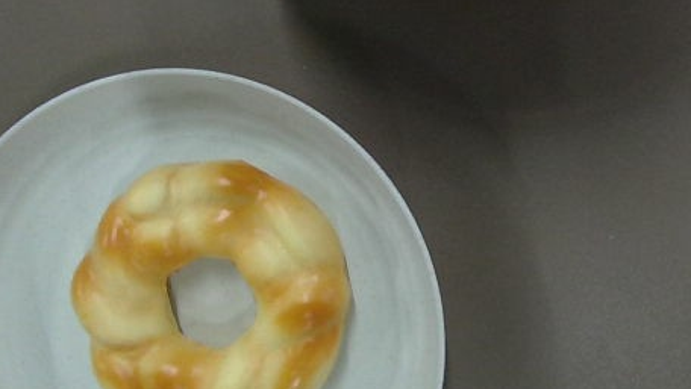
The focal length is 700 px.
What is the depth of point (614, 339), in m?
0.272
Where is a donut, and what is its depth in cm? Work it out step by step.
Position in the image: (193, 211)
Edge pixels: (94, 242), (336, 360)
Size in the image = sqrt((336 - 94)^2 + (360 - 242)^2) = 269 px
Physical size: about 10.4 cm
Depth = focal length * physical size / size in the image = 700 * 10.4 / 269 = 27.1 cm
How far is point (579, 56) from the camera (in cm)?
27.1
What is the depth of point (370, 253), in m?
0.278
